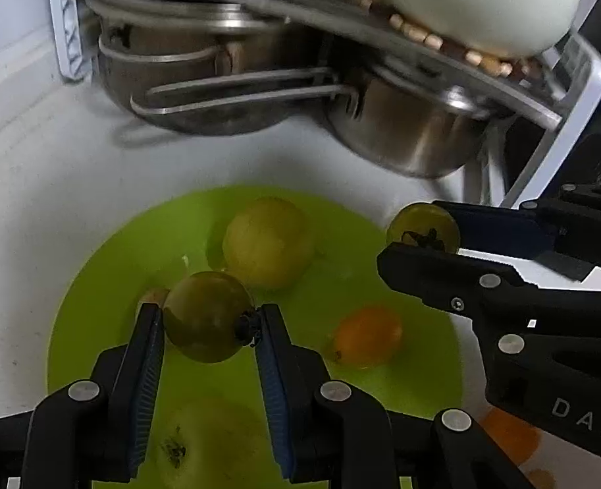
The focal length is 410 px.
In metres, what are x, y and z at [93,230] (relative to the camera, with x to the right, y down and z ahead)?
(-0.132, -0.008, 0.235)

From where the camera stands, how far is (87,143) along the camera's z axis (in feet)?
0.916

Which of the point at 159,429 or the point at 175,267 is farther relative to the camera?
the point at 175,267

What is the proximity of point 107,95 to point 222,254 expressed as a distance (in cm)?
20.8

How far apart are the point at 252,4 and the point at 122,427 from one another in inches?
9.14

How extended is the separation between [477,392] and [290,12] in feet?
0.841

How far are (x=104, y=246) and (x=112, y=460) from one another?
0.170 m

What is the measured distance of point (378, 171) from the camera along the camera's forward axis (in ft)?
1.083

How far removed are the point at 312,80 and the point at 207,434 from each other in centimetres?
25.0

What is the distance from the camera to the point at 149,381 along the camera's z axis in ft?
0.286

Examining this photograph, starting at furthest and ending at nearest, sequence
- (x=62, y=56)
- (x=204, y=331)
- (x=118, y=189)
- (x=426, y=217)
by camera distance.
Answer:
(x=62, y=56)
(x=118, y=189)
(x=426, y=217)
(x=204, y=331)

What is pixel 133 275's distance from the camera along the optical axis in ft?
0.684

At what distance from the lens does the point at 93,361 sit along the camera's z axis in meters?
0.173

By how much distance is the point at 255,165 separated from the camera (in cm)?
30.3

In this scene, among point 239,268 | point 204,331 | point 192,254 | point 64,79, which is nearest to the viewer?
point 204,331

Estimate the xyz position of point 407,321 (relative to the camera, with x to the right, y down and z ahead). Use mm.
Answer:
(64, 45, 231)

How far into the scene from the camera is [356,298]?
0.792ft

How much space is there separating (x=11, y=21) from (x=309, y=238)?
11.78 inches

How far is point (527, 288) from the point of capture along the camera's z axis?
0.330ft

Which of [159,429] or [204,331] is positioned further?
[159,429]

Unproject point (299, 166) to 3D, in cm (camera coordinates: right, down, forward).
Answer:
(0.0, -6.0, 31.1)

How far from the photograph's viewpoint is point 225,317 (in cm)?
11.0
